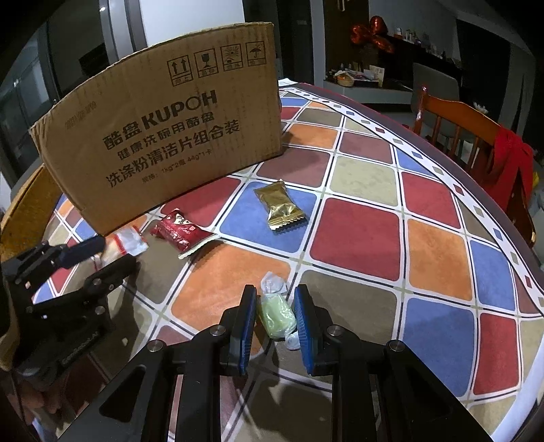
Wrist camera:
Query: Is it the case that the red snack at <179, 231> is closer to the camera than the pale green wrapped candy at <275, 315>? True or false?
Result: false
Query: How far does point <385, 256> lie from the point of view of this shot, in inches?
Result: about 5.4 in
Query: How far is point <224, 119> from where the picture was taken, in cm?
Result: about 16.2 cm
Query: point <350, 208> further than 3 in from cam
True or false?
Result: true
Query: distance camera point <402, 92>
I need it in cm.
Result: about 183.0 cm
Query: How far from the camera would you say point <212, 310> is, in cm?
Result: about 12.6 cm
